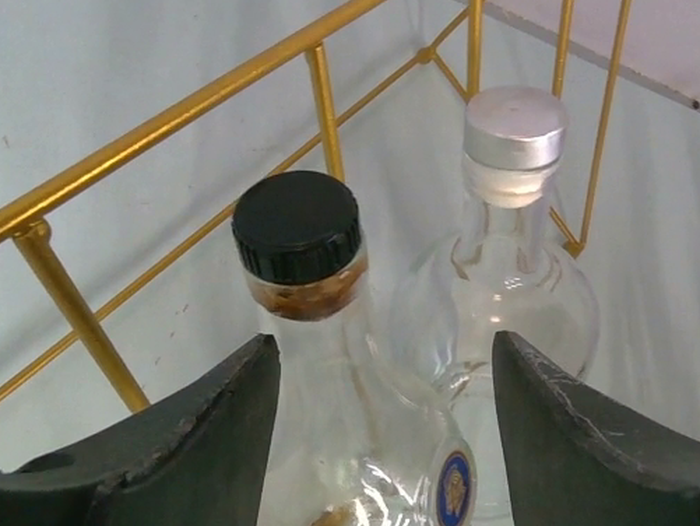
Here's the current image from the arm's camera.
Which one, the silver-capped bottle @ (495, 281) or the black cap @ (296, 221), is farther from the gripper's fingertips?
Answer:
The silver-capped bottle.
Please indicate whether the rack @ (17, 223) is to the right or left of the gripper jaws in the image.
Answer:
Left.
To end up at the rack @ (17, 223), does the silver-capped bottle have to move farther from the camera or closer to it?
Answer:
Closer.
